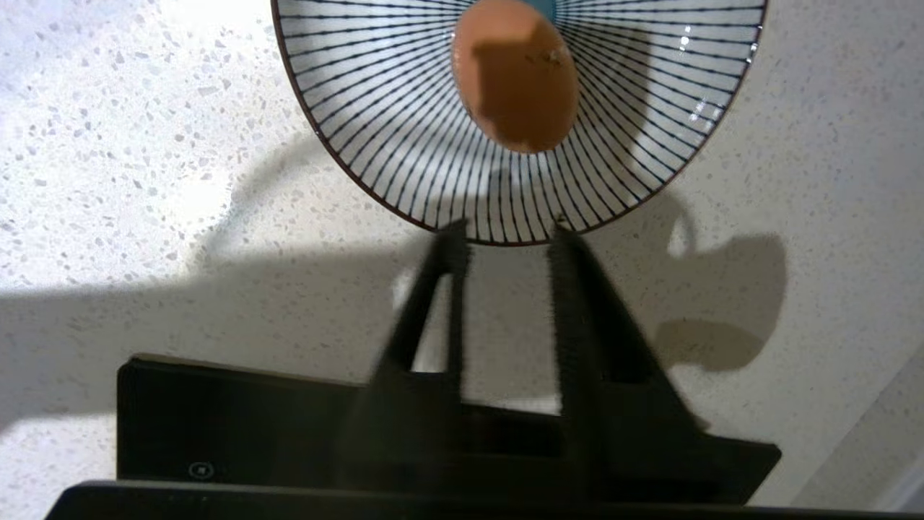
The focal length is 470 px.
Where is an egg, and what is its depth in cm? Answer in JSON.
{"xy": [515, 86], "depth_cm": 15.9}
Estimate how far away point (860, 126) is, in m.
0.238
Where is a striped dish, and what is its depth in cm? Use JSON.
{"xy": [346, 145], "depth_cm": 18.3}
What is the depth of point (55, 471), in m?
0.253
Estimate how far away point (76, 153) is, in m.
0.193
